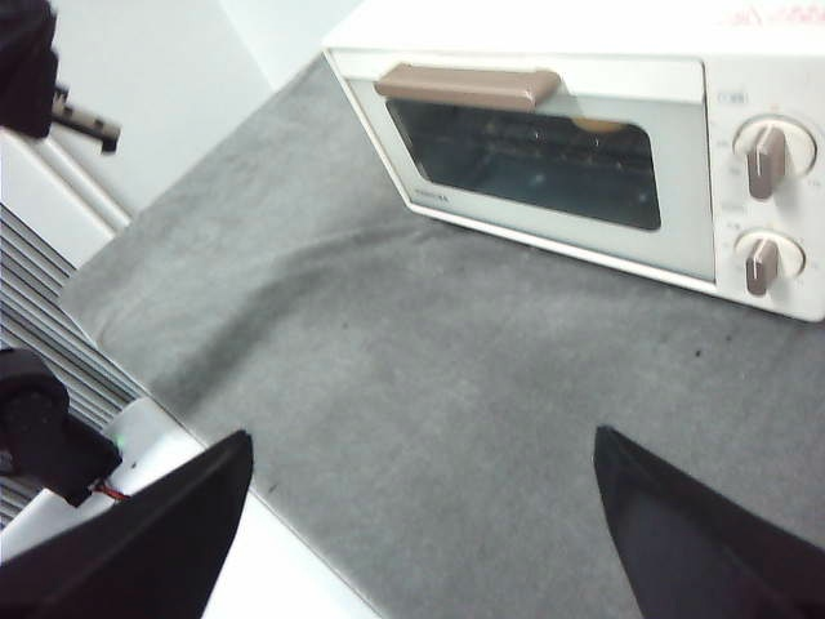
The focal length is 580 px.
**Question:** For 'the gripper does not have the knob near (777,147) on its ___ side' to be accurate in the camera view, which word goes in the blank, right or left?
**Answer:** left

**Question:** Seen through the front of a slide of this image, which side holds the knob near (777,147), right or left?
**Answer:** right

